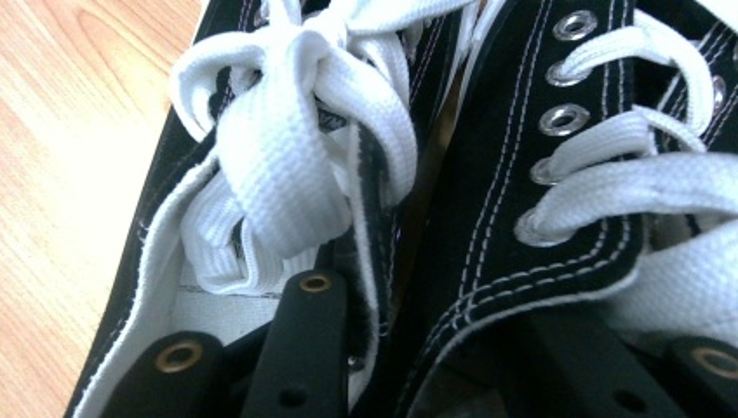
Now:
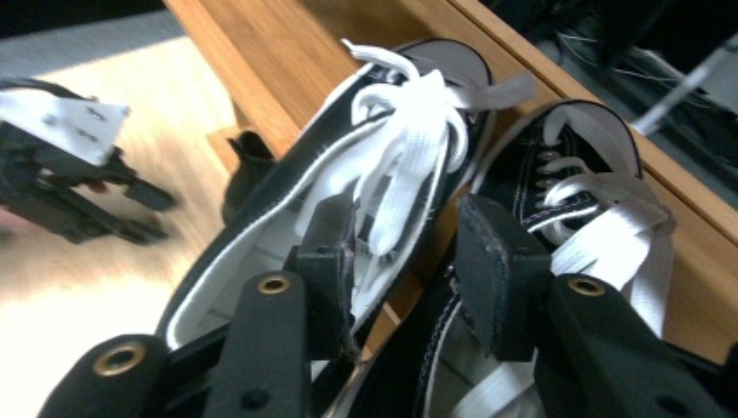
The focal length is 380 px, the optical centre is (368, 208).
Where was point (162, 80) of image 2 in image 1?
out of view
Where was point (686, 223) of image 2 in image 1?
out of view
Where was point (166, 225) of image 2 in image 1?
out of view
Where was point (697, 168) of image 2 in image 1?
out of view
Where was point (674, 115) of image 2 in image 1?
out of view
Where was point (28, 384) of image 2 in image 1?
out of view
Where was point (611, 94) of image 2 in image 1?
out of view
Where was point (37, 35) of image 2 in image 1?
out of view
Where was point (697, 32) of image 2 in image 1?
out of view
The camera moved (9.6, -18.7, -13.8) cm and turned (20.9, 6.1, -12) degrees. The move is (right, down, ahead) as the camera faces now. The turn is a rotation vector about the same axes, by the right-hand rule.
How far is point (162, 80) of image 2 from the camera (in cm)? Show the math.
Same point in image 1: out of view, so can't triangulate
Estimated depth: about 47.6 cm
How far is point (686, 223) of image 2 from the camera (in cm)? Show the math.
Same point in image 1: out of view, so can't triangulate
Estimated depth: about 22.5 cm
